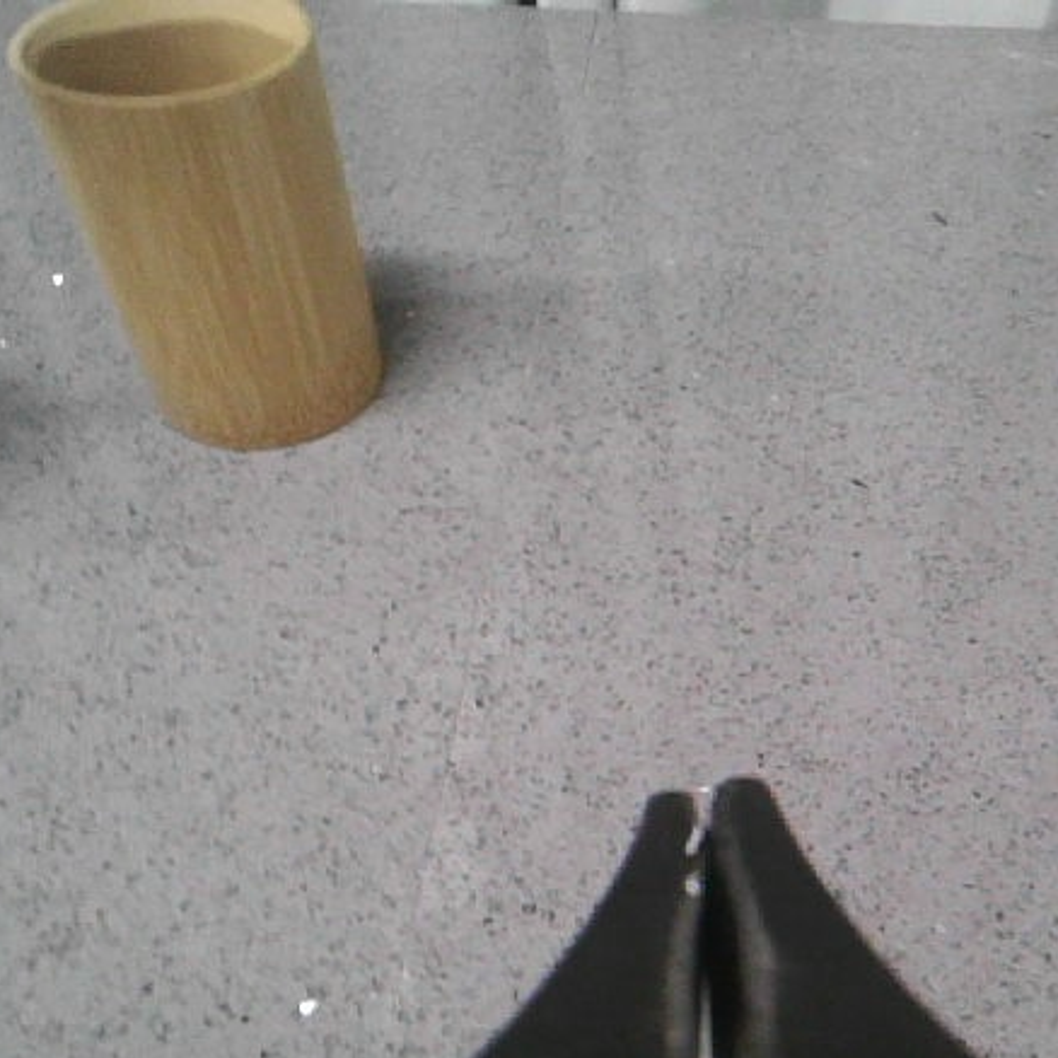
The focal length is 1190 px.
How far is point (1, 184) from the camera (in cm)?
51.9
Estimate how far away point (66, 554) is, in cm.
37.8
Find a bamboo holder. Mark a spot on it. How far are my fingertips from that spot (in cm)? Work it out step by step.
Where the fingertips would meet: at (735, 878), depth ≈ 11.7 cm
Bamboo holder: at (201, 223), depth ≈ 34.2 cm
Ahead = object depth - fingertip depth = 34.2 - 11.7 = 22.5 cm
Right of the fingertips ≈ -14.7 cm
Down from the fingertips ≈ -12.6 cm
Distance = √(ahead² + right² + down²) = √(22.5² + (-14.7)² + (-12.6)²) = 29.7 cm
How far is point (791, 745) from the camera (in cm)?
33.9
